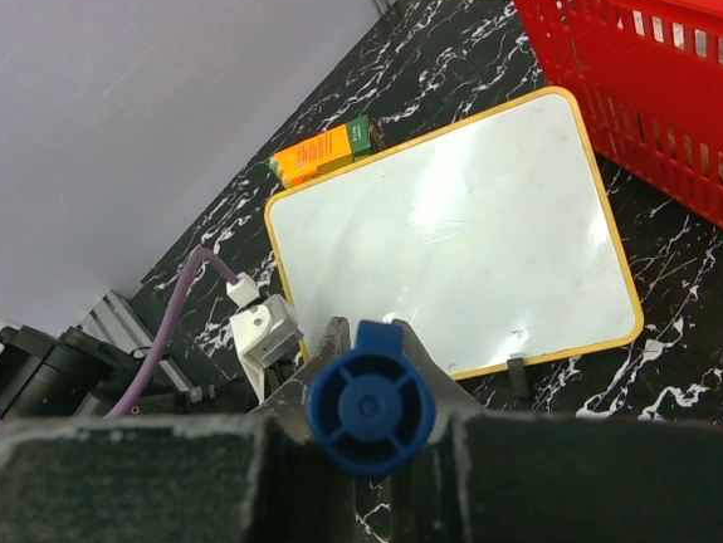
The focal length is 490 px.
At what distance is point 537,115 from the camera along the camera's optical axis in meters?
0.390

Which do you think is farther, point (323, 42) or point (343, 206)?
point (323, 42)

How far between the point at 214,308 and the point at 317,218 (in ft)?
0.899

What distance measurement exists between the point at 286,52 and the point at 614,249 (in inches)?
27.08

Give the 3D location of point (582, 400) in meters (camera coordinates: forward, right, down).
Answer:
(0.389, 0.178, 0.104)

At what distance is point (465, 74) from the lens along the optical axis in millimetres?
694

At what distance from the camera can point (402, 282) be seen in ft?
1.471

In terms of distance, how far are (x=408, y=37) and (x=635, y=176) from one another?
0.501 m

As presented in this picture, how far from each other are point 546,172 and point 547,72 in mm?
138

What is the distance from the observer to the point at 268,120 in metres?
0.878

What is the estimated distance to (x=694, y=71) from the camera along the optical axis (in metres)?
0.293

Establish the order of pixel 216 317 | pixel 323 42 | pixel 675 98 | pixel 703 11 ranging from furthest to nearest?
1. pixel 323 42
2. pixel 216 317
3. pixel 675 98
4. pixel 703 11

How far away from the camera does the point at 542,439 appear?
34 millimetres

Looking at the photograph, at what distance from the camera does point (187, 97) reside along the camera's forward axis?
0.780 metres

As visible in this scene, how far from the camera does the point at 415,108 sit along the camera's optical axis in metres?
0.705

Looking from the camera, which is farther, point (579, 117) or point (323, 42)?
point (323, 42)

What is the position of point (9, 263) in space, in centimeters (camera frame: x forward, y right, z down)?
(71.1, -50.0, -1.2)
